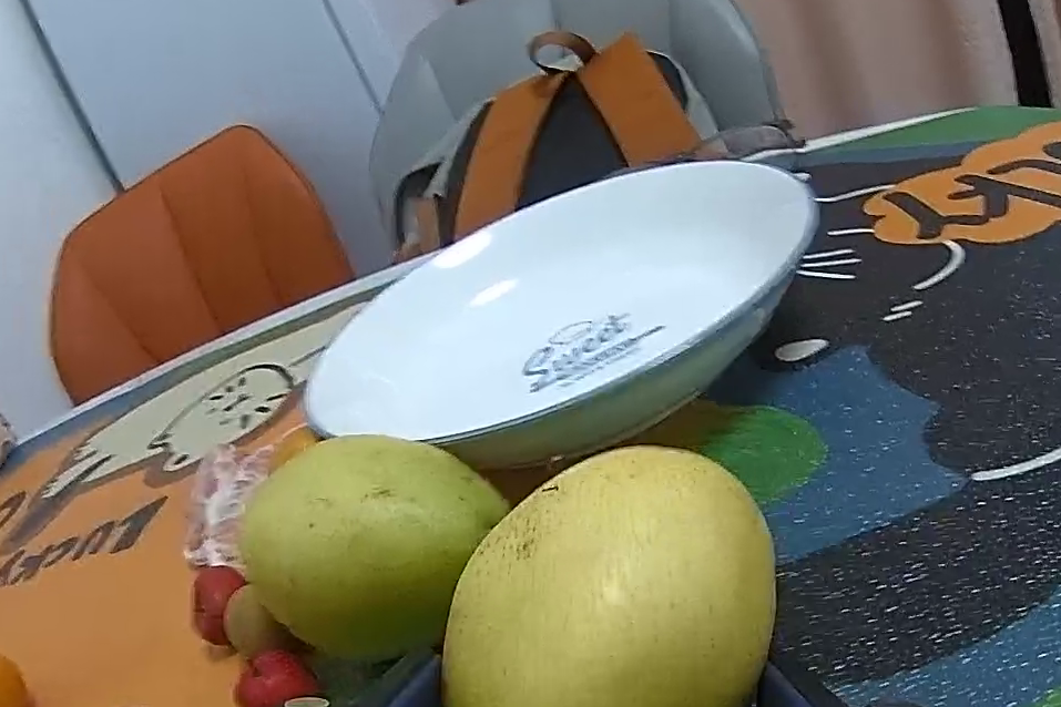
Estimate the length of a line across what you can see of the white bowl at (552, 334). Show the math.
Physical size ~ 18.2 cm
Opposite edges: (316, 429), (815, 224)
Size in pixels = sqrt((815 - 316)**2 + (429 - 224)**2) = 539 px
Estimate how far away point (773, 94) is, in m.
0.704
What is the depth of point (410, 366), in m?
0.343
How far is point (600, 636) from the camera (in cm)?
11.8
